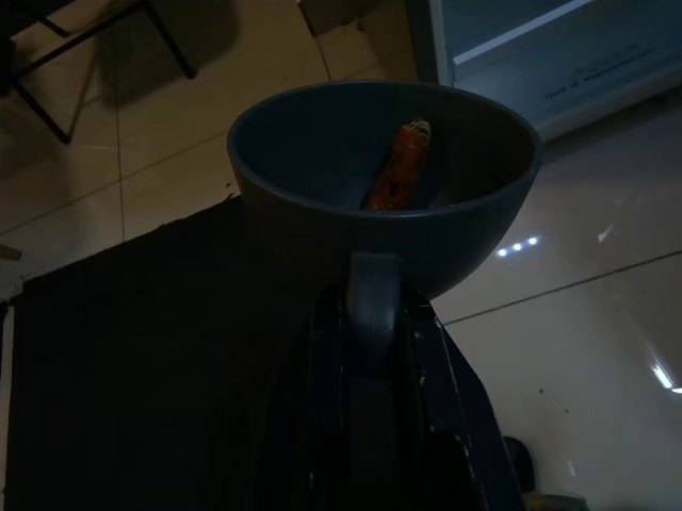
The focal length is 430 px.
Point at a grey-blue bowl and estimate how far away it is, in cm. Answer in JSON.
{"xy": [320, 160], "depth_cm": 17.3}
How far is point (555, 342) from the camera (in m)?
0.604
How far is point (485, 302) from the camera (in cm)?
64.7
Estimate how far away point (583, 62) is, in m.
0.551
